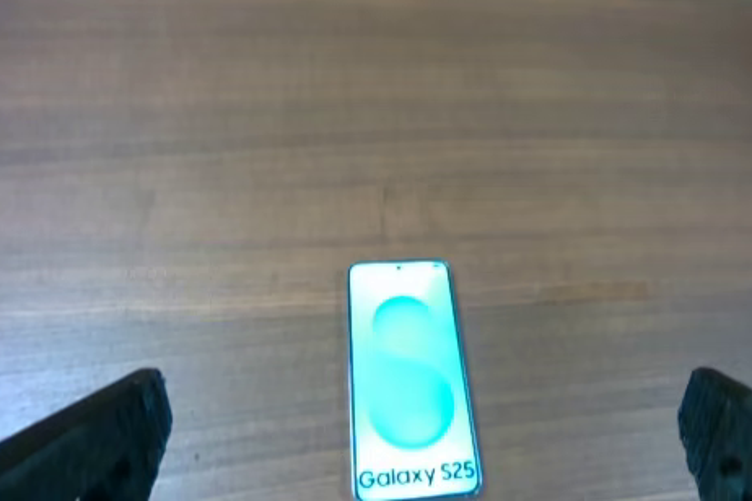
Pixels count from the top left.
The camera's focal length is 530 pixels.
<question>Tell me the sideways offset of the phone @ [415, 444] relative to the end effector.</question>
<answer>left 8 millimetres</answer>
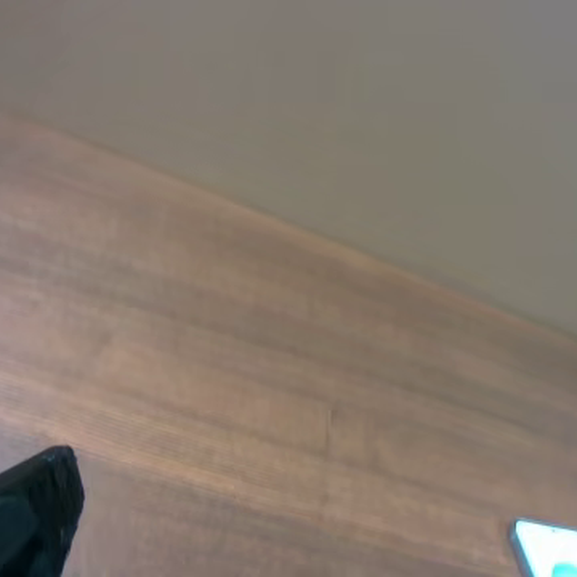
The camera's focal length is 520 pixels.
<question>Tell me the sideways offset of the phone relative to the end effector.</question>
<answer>right 148 millimetres</answer>
